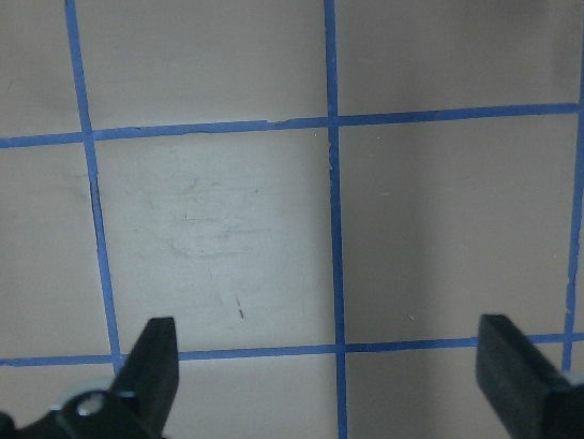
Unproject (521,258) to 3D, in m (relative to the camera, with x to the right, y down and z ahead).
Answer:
(0.230, 0.039, 0.503)

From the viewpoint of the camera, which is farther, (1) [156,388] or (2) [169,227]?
(2) [169,227]

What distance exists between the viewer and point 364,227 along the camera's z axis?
0.50 meters

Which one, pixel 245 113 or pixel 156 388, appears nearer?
pixel 156 388

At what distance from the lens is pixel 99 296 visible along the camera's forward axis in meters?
0.50

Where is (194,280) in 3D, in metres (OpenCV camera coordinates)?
(-0.098, 0.061, 0.501)

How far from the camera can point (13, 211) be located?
1.599 feet

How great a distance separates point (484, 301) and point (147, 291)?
34.2 cm

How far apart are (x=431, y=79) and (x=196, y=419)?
1.370ft

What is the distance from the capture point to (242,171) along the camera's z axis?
0.48 meters

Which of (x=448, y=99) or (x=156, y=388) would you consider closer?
(x=156, y=388)

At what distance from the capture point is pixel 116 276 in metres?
0.50

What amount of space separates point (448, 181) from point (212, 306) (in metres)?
0.27

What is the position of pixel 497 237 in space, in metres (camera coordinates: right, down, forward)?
(0.205, 0.018, 0.500)

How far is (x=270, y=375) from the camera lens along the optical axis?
0.52 metres

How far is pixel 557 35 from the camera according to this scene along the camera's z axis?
474 mm

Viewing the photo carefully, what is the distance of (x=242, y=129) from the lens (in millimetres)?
474

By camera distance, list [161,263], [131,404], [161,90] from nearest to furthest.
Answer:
1. [131,404]
2. [161,90]
3. [161,263]

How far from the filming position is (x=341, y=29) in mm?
464

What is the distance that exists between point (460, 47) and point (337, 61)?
120 millimetres

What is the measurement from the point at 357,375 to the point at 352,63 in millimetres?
312

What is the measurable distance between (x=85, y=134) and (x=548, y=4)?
0.46 m

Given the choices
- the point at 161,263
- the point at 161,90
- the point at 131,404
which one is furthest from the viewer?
the point at 161,263
